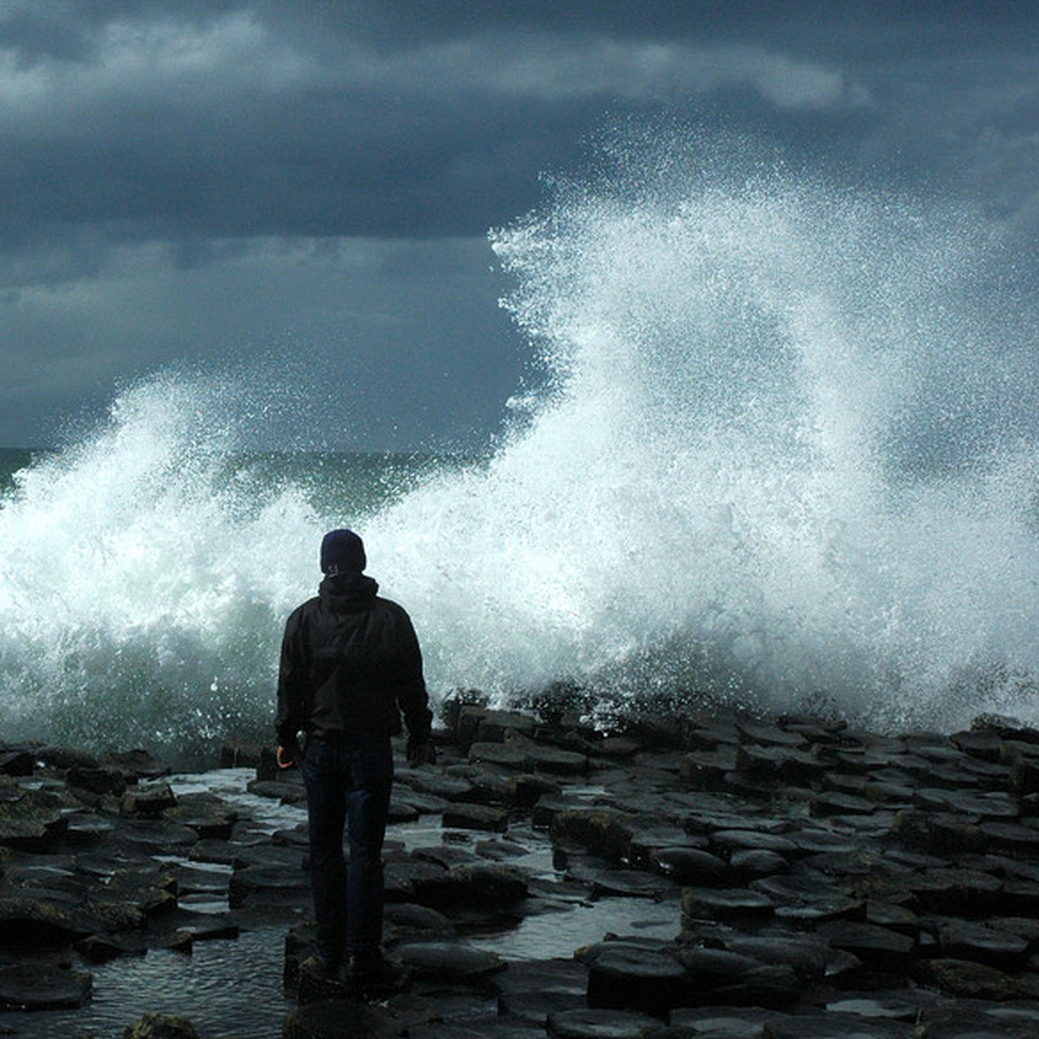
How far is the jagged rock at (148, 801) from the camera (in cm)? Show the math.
Opposite edges: (120, 805), (175, 796)
Real span ~ 36.8 cm
Span in the image = sqrt((175 - 120)**2 + (805 - 796)**2) = 56 px
Focal length ~ 1480 px
Depth = focal length * real span / span in the image = 1480 * 36.8 / 56 = 972.6 cm
